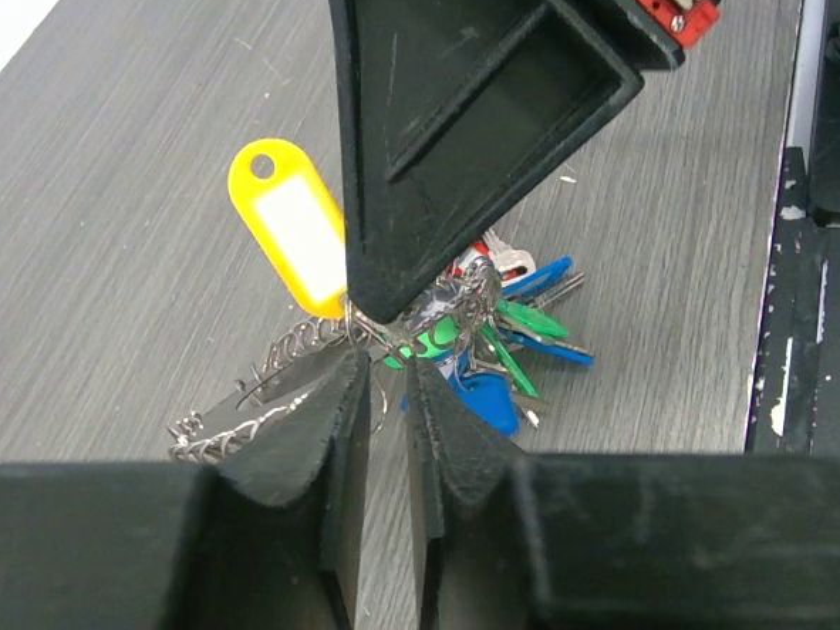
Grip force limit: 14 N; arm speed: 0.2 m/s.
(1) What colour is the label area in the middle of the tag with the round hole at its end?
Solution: White
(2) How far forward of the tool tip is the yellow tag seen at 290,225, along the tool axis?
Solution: 29 mm
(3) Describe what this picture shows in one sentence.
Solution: A dark gripper is positioned over a bunch of keys with colourful tags and metal rings lying on a grey, wood-grained surface.
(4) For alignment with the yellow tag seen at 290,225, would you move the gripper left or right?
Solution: left
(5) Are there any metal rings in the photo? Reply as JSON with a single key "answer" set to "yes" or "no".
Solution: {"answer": "yes"}
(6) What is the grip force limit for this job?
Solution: 14 N
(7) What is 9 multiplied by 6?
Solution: 54
